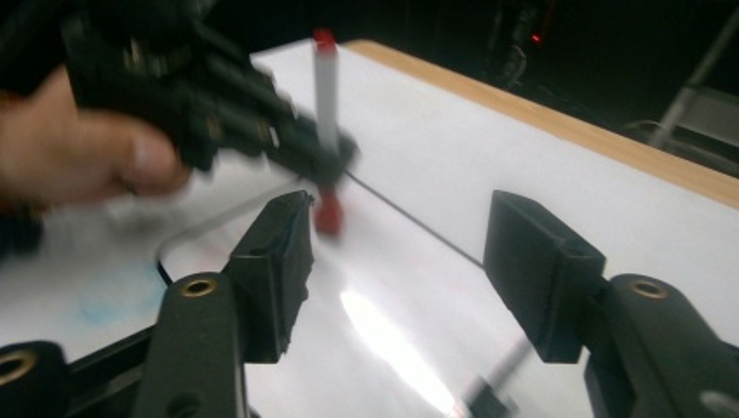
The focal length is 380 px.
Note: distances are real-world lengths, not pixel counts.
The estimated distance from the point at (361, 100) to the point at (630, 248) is 298 millimetres.
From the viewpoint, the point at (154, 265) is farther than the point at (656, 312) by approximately 184 millimetres.
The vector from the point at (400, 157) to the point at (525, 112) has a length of 207 millimetres.
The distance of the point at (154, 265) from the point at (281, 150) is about 124 millimetres.
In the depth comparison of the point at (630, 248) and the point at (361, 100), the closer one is the point at (630, 248).
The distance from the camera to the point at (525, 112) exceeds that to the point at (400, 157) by 109 millimetres.
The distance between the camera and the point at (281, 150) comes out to 200 millimetres.
